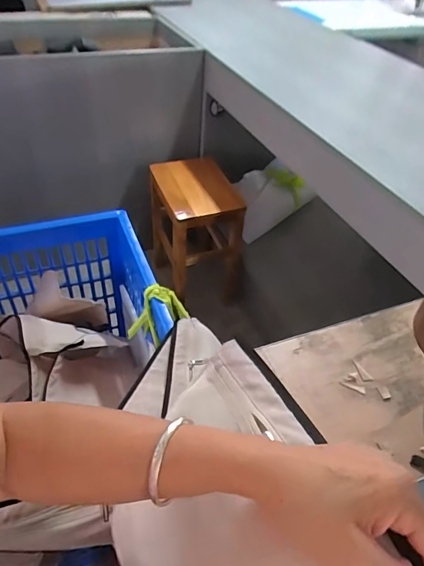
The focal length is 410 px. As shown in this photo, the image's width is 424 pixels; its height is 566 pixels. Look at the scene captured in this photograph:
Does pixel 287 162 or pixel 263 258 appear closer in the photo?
pixel 263 258

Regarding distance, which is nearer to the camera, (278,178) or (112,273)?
(112,273)

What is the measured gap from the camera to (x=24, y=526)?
548mm

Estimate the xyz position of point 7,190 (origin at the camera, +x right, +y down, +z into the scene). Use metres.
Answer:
(-0.815, -0.368, 1.627)

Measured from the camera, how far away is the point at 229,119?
1385mm

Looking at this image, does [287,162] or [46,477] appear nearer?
[46,477]

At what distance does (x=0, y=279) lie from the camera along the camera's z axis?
3.295ft

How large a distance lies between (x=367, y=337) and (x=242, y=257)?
851mm

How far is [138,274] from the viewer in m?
1.046

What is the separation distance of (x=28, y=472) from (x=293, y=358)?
272 mm

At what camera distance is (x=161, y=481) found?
28.2 centimetres

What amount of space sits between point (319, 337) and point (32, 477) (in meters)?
0.314

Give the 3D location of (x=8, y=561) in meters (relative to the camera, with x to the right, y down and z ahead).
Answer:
(-0.284, 0.388, 0.572)

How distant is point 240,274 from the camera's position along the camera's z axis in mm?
1328

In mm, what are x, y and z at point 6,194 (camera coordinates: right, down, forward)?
(-824, -355, 1641)

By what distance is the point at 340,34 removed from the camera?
1.457m

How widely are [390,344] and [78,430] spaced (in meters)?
0.344

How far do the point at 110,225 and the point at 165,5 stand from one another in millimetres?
1085

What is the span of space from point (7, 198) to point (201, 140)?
0.821 m

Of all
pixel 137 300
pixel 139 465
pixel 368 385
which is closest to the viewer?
pixel 139 465

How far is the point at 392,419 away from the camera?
39.8 centimetres

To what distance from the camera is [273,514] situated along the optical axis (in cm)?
27.8

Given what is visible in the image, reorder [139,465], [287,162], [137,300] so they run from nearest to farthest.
[139,465] < [137,300] < [287,162]
